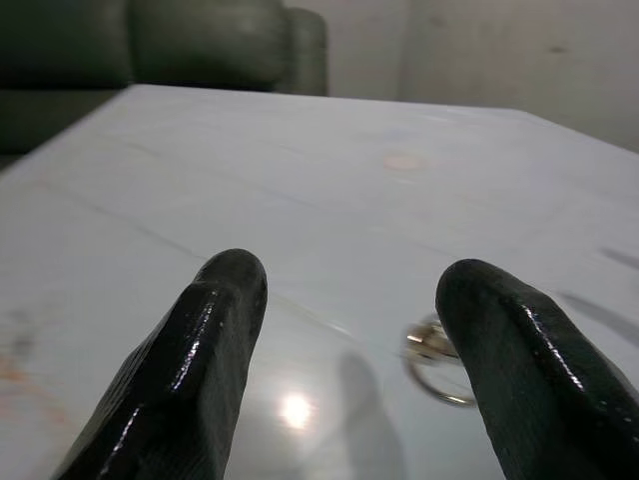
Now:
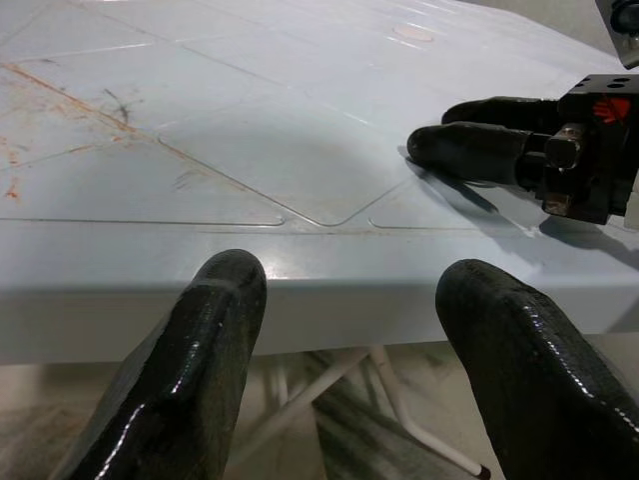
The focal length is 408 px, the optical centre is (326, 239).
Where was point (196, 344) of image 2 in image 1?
on the gripper
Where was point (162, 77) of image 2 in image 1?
[96, 277]
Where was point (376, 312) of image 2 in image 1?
out of view
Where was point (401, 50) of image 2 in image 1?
[387, 187]
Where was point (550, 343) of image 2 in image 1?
on the gripper
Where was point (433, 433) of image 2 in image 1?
out of view
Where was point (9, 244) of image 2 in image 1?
out of view
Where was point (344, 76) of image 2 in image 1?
[312, 240]
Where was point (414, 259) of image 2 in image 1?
out of view
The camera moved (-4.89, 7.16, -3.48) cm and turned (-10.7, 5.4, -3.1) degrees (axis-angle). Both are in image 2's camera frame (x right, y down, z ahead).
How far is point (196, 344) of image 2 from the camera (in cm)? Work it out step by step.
Match in image 1: it moves with the camera, so can't triangulate
Estimated depth: about 6.3 cm
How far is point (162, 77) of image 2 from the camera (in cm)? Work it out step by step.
Match in image 1: (96, 277)
Lens distortion: small
With the camera's turn undone = (96, 277) rotated by (10.7, -5.4, 3.1) degrees = (42, 186)
Disparity in x = 42 - 162 = -120 px
Pixels from centre = 42 - 326 = -284 px
Depth = (focal length * move right - pixels from centre * move ahead) / disparity = (408 * (-4.89) - (-284) * (-3.48)) / (-120) = (-1995.12 - 988.32) / (-120) = -2983.44 / (-120) = 24.9 cm
